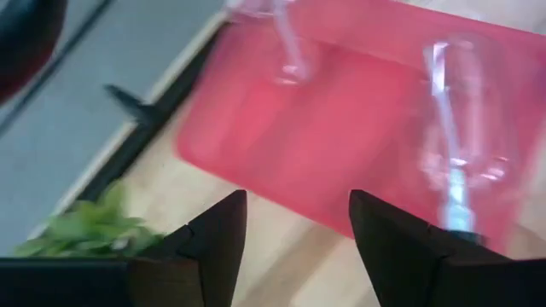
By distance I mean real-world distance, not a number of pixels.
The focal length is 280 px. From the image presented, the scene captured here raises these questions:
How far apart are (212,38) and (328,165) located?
194 millimetres

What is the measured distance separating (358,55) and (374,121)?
72 millimetres

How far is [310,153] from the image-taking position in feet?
0.881

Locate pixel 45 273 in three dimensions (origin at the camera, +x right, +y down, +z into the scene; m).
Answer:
(-0.030, 0.015, 0.035)

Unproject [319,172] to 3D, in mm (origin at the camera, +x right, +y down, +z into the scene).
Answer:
(42, 16, 264)

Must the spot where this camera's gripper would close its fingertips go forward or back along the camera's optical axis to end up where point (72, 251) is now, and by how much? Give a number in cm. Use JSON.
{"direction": "forward", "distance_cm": 6.4}

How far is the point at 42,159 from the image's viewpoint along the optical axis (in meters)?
1.362

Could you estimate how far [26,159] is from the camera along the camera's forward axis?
138.8 centimetres

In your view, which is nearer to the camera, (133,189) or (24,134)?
(133,189)

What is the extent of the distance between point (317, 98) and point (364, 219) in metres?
0.202

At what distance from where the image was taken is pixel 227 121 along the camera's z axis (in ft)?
0.956

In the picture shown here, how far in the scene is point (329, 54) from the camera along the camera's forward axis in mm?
285

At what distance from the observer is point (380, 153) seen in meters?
0.256

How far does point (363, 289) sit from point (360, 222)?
17.7cm

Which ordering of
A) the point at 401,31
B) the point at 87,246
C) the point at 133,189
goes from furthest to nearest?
the point at 133,189 → the point at 401,31 → the point at 87,246

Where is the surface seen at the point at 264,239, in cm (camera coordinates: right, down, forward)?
(-0.9, 7.9, 26.4)

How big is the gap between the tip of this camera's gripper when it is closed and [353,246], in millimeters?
162

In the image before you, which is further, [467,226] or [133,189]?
[133,189]

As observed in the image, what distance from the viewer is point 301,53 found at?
291 mm

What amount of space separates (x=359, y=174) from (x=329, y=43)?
0.139 meters

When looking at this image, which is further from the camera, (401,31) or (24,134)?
(24,134)

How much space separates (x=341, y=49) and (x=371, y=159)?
4.61 inches

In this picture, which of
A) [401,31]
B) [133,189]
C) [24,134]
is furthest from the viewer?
[24,134]

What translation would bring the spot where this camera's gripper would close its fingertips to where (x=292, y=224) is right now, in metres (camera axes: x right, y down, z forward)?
(0.006, 0.046, 0.151)

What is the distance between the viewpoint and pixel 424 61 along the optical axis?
25.9 centimetres

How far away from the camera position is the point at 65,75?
1427mm

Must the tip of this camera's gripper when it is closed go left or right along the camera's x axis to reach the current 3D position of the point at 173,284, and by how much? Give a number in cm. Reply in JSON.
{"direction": "left", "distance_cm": 2.8}
